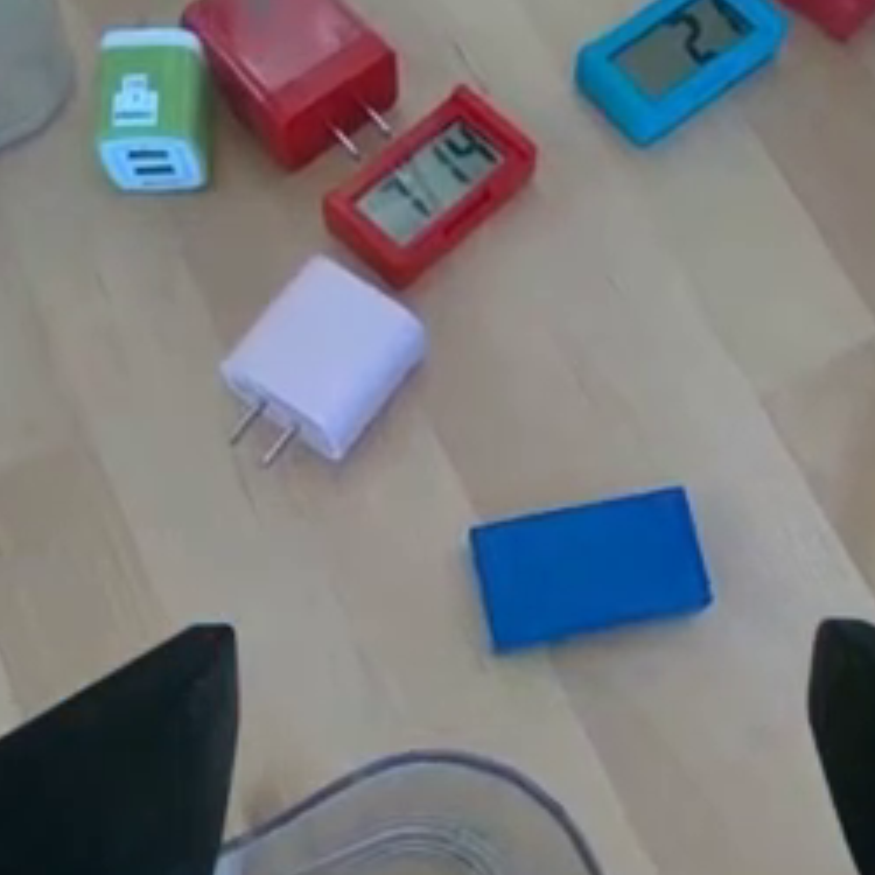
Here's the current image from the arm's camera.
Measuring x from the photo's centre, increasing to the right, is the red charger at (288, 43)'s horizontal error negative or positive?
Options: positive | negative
negative

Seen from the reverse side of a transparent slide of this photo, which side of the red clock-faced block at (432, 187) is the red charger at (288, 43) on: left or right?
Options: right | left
right

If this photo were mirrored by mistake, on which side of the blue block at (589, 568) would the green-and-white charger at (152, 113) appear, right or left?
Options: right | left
right

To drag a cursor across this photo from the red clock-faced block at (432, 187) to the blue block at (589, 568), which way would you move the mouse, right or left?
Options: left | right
right

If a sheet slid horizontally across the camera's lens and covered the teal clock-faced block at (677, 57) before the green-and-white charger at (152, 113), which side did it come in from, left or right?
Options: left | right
right

